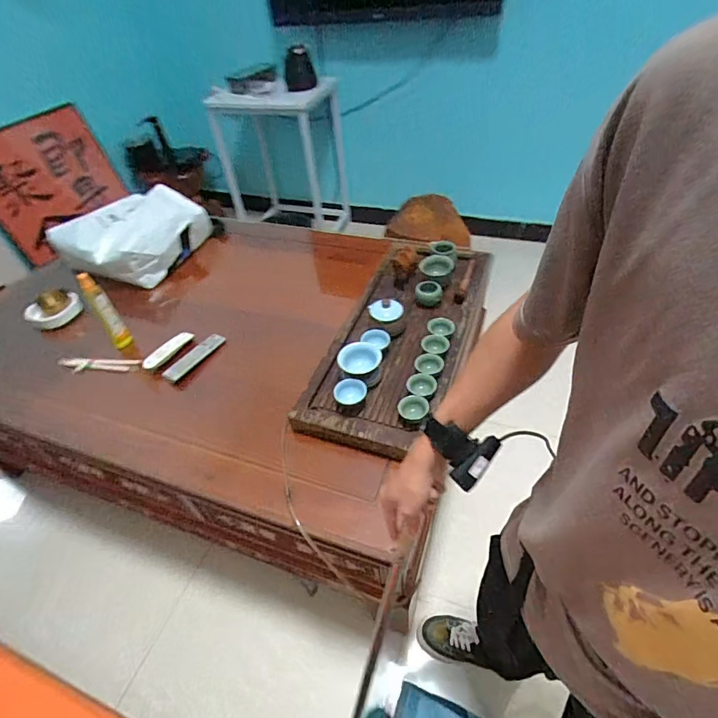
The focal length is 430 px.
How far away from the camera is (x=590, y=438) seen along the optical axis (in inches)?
11.88

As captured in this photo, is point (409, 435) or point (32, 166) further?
point (32, 166)

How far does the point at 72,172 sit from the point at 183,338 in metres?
1.363

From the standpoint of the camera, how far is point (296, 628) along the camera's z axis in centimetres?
117.0

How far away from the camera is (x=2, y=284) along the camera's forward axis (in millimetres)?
1711

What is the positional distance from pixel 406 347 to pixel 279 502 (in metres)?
0.439

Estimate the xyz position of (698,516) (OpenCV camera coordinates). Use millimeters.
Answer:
(174, 81, 221)

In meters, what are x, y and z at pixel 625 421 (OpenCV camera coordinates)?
(0.157, 0.037, 0.255)

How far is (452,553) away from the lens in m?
1.106

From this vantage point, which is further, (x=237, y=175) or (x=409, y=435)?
(x=237, y=175)

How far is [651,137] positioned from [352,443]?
733mm

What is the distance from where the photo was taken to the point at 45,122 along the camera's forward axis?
5.720 ft

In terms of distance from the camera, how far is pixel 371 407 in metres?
0.910

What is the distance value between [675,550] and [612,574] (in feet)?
0.215

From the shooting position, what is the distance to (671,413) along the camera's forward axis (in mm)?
221

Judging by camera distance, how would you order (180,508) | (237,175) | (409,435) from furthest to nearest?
(237,175) → (180,508) → (409,435)

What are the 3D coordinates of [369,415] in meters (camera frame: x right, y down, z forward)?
(0.022, 0.117, 0.899)

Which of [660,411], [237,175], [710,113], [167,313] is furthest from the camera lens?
[237,175]

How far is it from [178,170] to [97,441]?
6.651 ft

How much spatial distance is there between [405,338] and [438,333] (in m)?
0.077

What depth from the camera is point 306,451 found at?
89.7 centimetres

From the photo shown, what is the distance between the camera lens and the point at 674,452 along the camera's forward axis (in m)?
0.223

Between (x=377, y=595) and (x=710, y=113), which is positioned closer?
(x=710, y=113)
